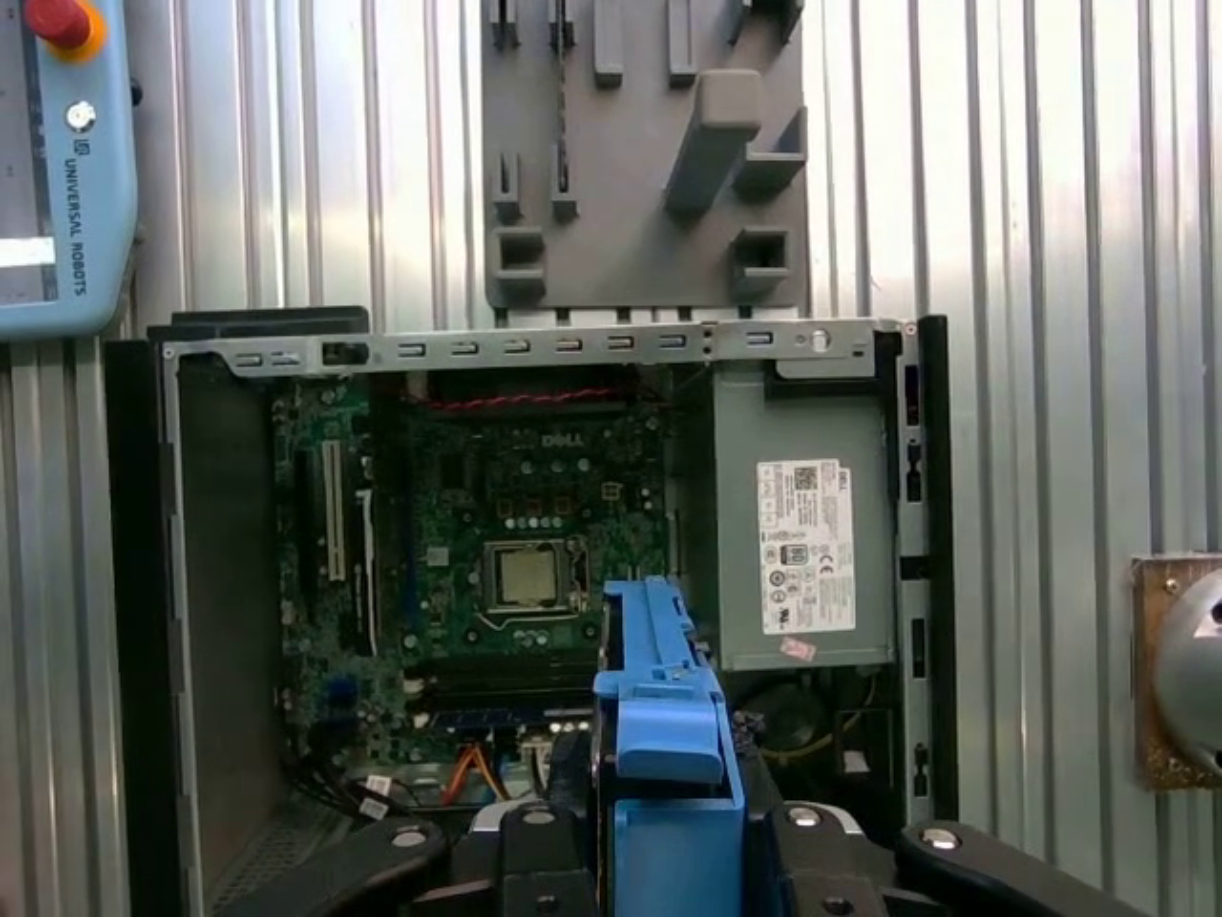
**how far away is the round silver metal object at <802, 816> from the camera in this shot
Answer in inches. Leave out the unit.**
4.4

